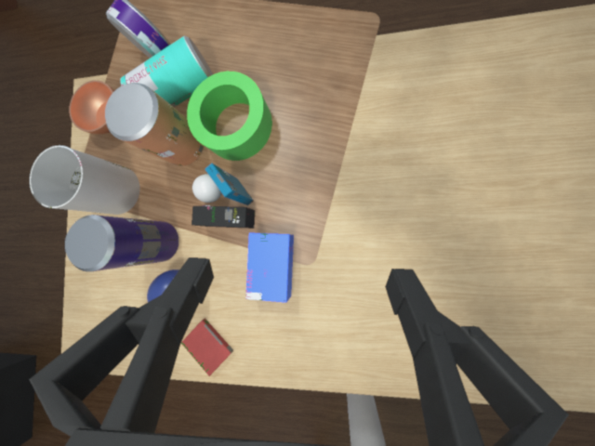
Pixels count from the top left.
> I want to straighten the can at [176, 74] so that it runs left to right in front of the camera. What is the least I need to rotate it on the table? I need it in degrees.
27°.
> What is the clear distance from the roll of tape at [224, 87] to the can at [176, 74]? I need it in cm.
1.3cm.
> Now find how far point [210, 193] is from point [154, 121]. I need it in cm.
10.9cm.
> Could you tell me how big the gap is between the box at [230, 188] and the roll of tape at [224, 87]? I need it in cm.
2.9cm.
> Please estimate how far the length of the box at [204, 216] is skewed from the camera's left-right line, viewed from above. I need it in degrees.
3°.
